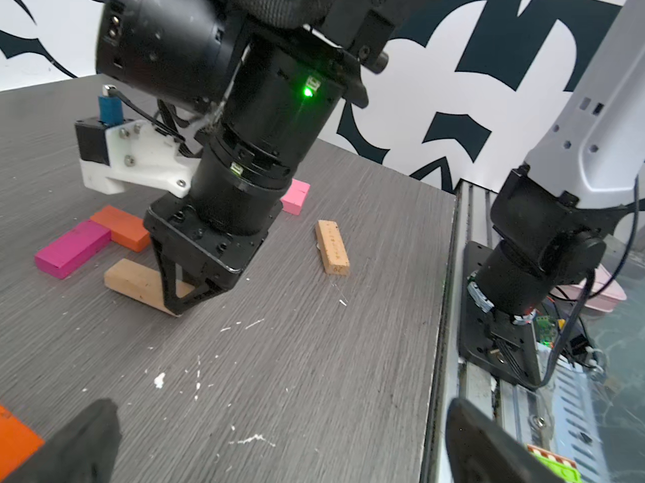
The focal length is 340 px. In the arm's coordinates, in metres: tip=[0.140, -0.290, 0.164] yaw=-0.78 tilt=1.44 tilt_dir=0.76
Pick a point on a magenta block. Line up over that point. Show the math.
Magenta block: pixel (83, 241)
Spot straight below the gripper: below the picture
Offset right in the picture ≈ -0.157 m
Offset up in the picture ≈ 0.207 m
Picture right, in the arm's axes = (cos(yaw), sin(yaw)) = (cos(-0.78), sin(-0.78)) = (0.711, -0.703)
Picture up, in the arm's axes = (-sin(yaw), cos(yaw)) = (0.703, 0.711)
Move = offset right × picture right + offset up × picture up = -0.157 × (0.711, -0.703) + 0.207 × (0.703, 0.711) = (0.034, 0.258) m
Goal = tip + move = (0.140, -0.290) + (0.034, 0.258) = (0.174, -0.032) m
Distance to move = √(0.034² + 0.258²) = 0.260 m
Lined up already (within 0.02 m)? 0.260 ≥ 0.02, so no
